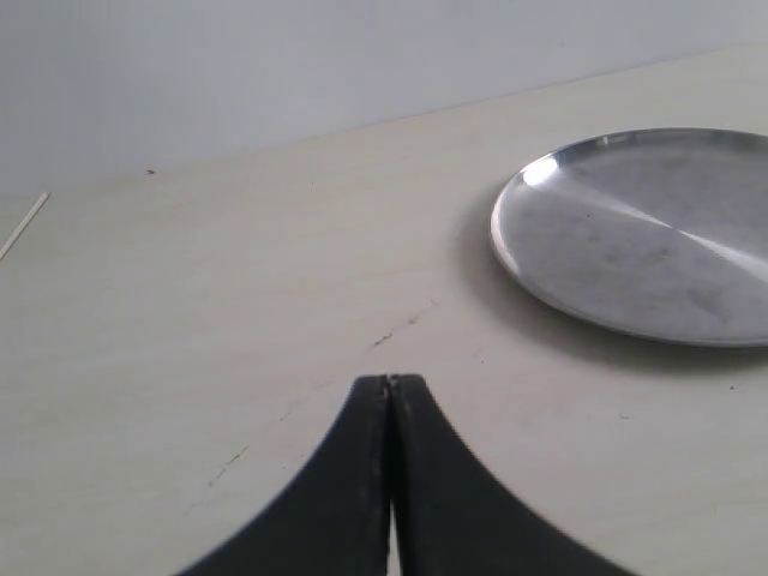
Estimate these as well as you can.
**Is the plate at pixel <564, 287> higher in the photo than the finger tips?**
Yes.

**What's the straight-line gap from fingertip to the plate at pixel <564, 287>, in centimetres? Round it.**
30 cm.

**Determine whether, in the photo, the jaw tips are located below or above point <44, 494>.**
Above.

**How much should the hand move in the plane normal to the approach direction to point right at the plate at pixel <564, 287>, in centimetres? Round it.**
Right by 12 cm / down by 8 cm.

